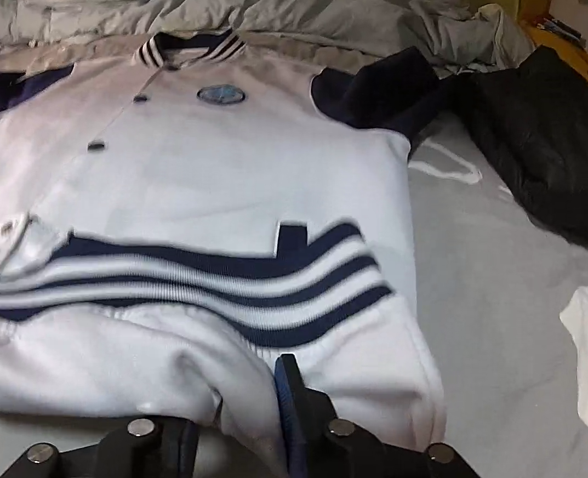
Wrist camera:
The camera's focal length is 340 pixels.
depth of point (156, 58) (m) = 0.482
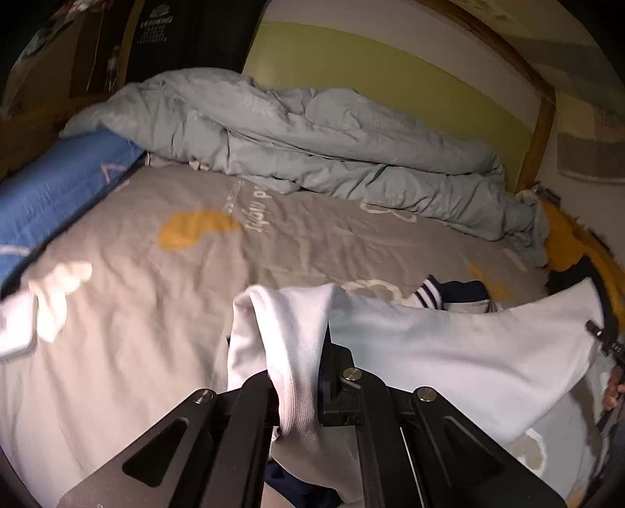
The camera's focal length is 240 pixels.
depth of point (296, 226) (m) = 0.422
